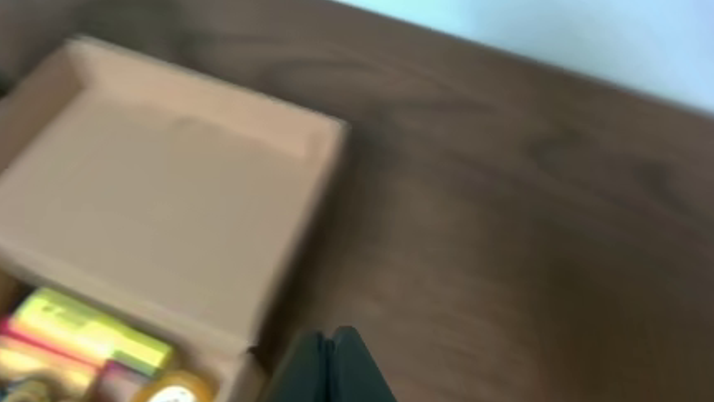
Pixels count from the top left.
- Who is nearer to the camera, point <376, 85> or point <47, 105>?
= point <47, 105>
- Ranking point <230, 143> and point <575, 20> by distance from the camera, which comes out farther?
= point <575, 20>
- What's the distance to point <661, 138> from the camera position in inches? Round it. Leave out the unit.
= 18
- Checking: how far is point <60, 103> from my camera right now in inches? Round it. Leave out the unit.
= 13
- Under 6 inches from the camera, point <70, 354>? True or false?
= false
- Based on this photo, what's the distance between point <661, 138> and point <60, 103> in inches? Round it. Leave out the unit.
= 18
